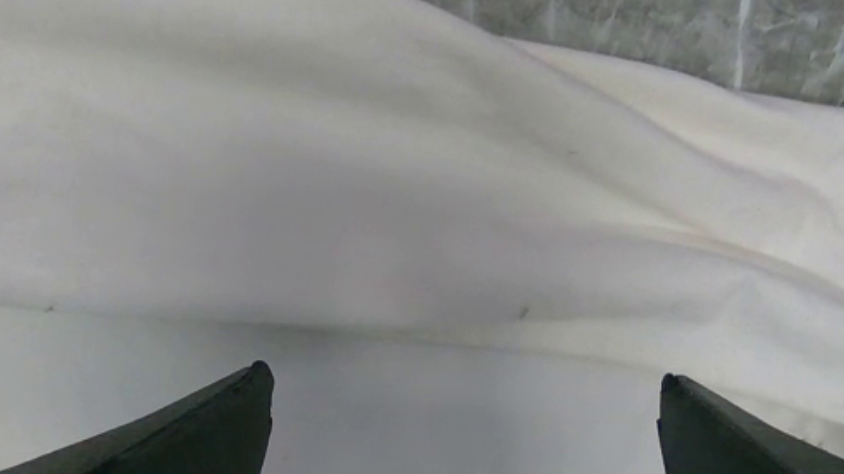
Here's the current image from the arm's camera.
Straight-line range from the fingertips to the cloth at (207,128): 4.7in.
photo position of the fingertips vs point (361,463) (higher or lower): Higher.
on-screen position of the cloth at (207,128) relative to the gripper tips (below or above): Above.
